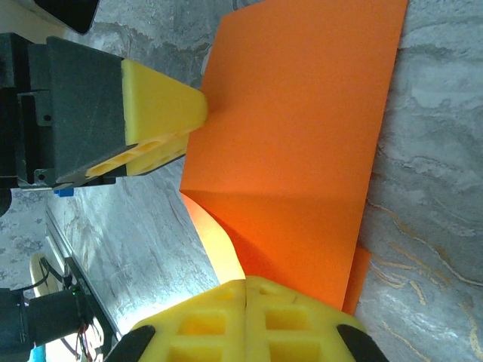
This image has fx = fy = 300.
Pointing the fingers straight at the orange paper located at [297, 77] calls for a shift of 2.4 cm right and 5.8 cm up.
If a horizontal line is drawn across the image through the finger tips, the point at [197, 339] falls below it.
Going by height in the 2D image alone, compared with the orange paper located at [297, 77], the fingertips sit lower.
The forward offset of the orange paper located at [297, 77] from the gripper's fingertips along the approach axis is 7.0 cm.
